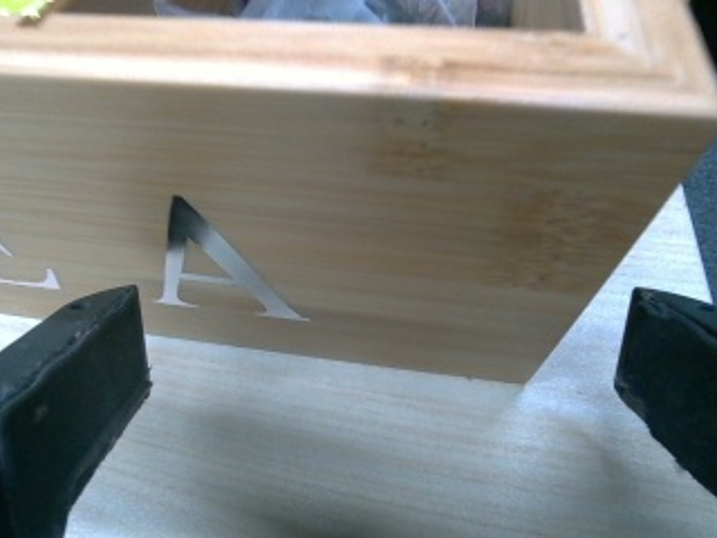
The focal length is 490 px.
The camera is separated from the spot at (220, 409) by 107 millimeters.
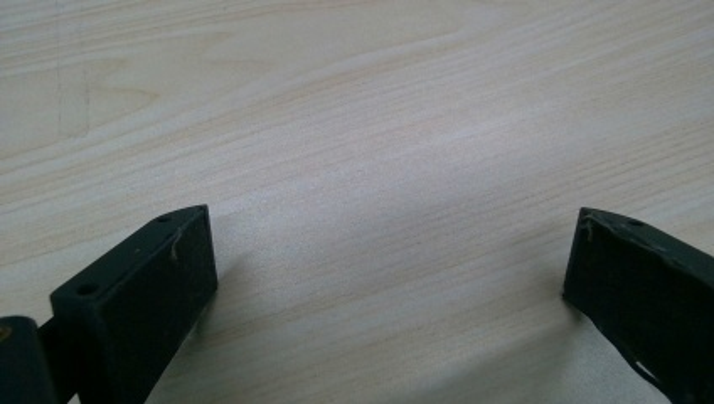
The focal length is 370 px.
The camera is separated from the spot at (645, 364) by 68 millimeters.
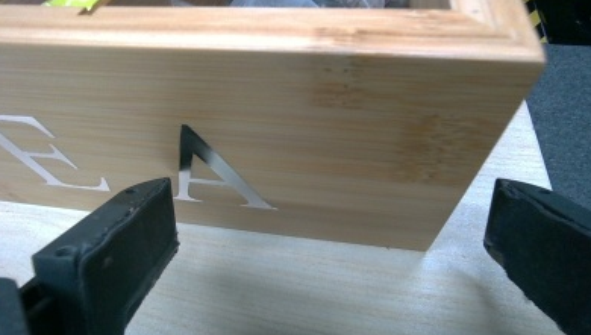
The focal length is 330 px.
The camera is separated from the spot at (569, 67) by 1101 millimeters.
